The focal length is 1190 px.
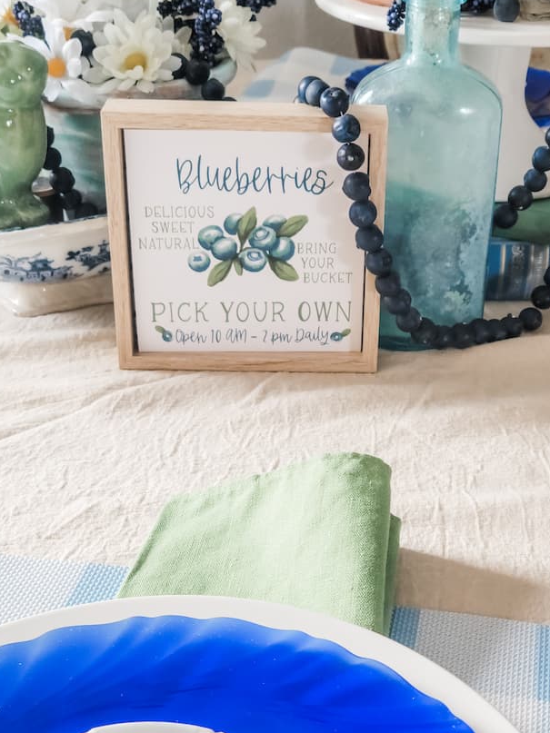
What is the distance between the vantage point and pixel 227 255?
0.90 metres

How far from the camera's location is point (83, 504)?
737 millimetres

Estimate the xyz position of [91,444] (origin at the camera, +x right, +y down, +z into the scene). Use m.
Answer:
(-0.12, 0.05, 0.81)

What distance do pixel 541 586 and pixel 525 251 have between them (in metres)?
0.41

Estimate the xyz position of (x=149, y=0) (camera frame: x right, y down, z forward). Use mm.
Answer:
(-98, -288, 965)

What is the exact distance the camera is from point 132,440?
0.82 m

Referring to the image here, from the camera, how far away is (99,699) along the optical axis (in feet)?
1.60

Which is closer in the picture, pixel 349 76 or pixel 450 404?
pixel 450 404

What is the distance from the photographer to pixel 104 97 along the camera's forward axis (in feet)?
3.14

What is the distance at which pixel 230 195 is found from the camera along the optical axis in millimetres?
885

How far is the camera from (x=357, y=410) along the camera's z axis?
2.81 ft

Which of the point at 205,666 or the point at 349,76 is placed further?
the point at 349,76

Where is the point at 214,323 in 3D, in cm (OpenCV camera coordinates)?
(-5, -3, 92)

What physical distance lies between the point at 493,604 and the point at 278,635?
0.58 feet

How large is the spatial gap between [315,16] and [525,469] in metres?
1.73

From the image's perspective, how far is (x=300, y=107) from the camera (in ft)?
2.85

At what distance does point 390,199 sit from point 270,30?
1.54 m

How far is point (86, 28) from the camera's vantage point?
3.11 feet

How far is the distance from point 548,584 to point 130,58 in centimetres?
53

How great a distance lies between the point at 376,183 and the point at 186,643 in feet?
1.47

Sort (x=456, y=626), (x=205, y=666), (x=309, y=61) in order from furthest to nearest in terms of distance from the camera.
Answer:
(x=309, y=61)
(x=456, y=626)
(x=205, y=666)

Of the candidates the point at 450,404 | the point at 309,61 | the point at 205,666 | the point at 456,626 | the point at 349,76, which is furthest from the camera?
the point at 309,61
